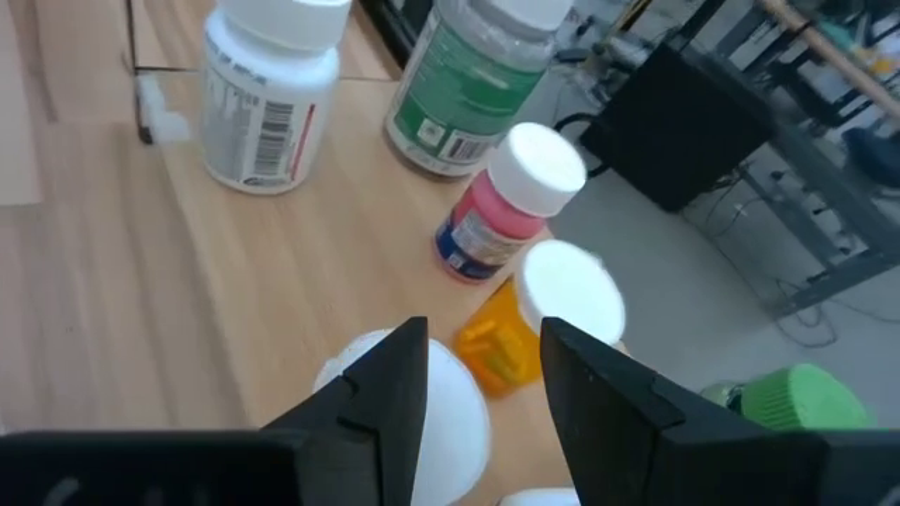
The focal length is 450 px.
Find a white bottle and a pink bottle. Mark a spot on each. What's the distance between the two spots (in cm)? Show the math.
White bottle: at (273, 37), depth ≈ 15.1 cm
Pink bottle: at (521, 191), depth ≈ 18.1 cm
Gap in the image plane ≈ 10.0 cm
Depth gap = 18.1 − 15.1 = 3.0 cm
Straight-line distance = √(gap in the image plane² + depth gap²) = √(10.0² + 3.0²) = 10.4 cm
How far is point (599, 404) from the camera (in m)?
0.073
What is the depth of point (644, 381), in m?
0.071
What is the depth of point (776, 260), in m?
2.371
